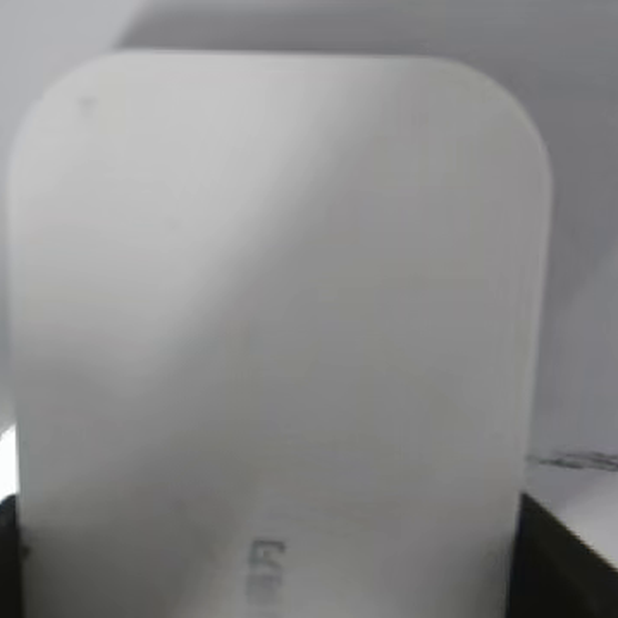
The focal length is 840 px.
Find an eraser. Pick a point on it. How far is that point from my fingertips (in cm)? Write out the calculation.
Where the fingertips would meet: pixel (259, 548), depth ~ 12.1 cm
Eraser: pixel (274, 302), depth ~ 9.8 cm
Forward = object depth - fingertip depth = 9.8 - 12.1 = -2.3 cm
Right of the fingertips ~ 0.2 cm
Down from the fingertips ~ -3.4 cm
Distance = sqrt(forward**2 + right**2 + down**2) = sqrt((-2.3)**2 + 0.2**2 + (-3.4)**2) = 4.1 cm
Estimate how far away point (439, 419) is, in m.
0.100
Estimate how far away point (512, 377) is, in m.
0.100
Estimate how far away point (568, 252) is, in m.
0.136
